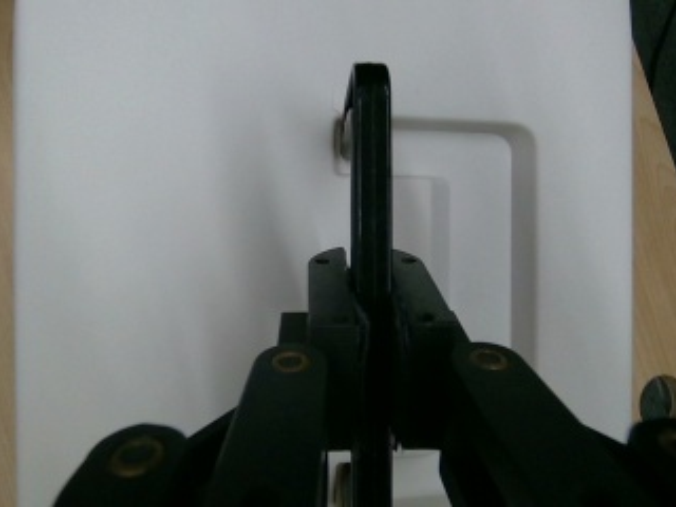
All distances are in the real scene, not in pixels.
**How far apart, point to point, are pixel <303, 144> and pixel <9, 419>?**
10.8 in

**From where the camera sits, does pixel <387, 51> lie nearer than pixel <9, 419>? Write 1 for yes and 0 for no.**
1

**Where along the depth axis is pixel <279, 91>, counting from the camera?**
5.5 in

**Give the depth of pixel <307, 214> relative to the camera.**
5.7 in

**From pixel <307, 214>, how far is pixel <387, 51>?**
2.2 in

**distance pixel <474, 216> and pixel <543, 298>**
1.5 in

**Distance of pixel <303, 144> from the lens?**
5.6 in

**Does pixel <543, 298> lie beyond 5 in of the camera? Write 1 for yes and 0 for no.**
1

